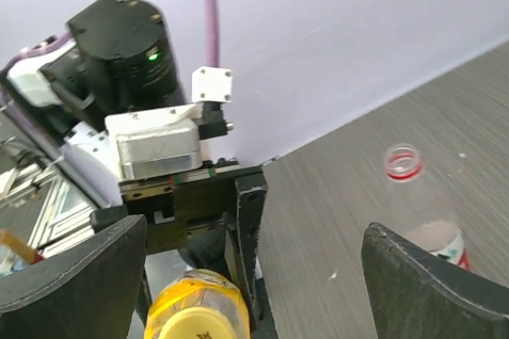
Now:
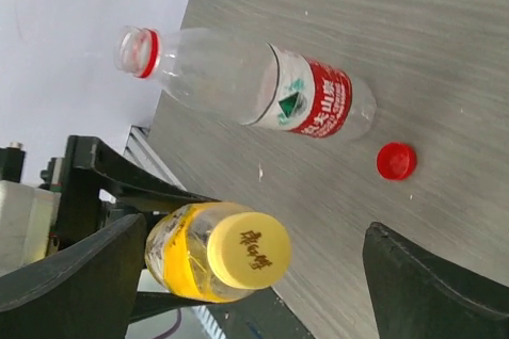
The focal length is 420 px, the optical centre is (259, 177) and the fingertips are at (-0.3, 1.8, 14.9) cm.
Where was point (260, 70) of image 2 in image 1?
[438, 215]
